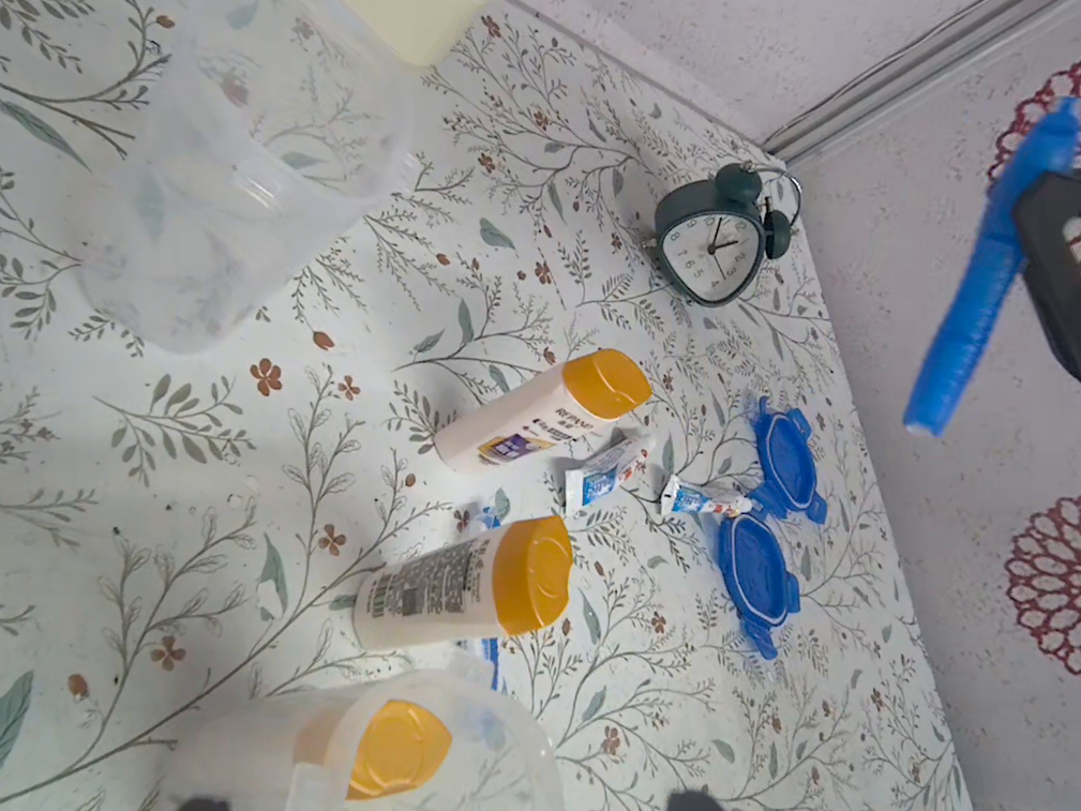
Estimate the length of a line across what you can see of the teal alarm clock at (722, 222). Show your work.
Physical size ≈ 8.8 cm
Endpoints: (687, 183), (762, 266)
Size in pixels = √((762 - 687)² + (266 - 183)²) = 112 px
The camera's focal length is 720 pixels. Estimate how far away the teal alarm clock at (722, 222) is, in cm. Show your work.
Depth = focal length × physical size / size in pixels = 720 × 8.8 / 112 = 56.6 cm
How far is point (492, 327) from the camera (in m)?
0.443
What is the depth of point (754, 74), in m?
0.769
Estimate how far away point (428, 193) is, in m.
0.439
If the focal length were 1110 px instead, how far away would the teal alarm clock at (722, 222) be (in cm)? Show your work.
Depth = focal length × physical size / size in pixels = 1110 × 8.8 / 112 = 87.2 cm
